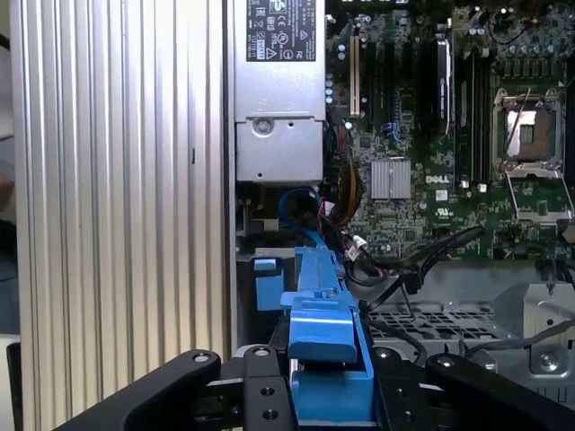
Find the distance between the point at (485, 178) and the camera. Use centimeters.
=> 38.4
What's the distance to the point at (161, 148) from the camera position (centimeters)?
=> 42.3
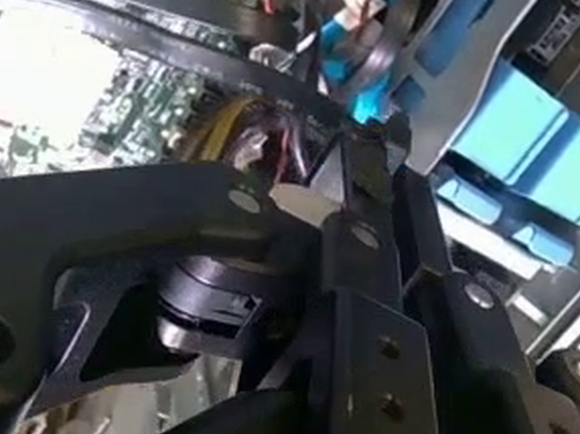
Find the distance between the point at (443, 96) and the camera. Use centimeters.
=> 22.2
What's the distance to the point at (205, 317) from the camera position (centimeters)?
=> 10.7
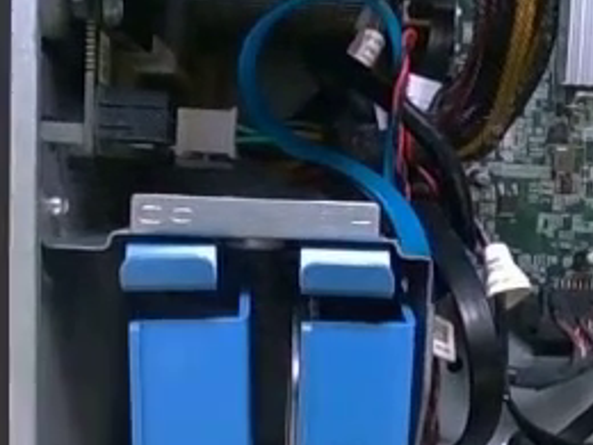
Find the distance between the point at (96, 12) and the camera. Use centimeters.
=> 17.3
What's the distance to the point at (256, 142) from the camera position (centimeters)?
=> 21.9
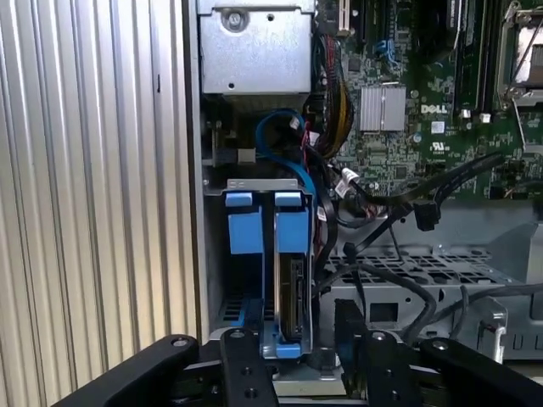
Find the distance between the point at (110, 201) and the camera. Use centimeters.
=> 36.5
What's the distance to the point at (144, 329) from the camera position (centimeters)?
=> 38.5
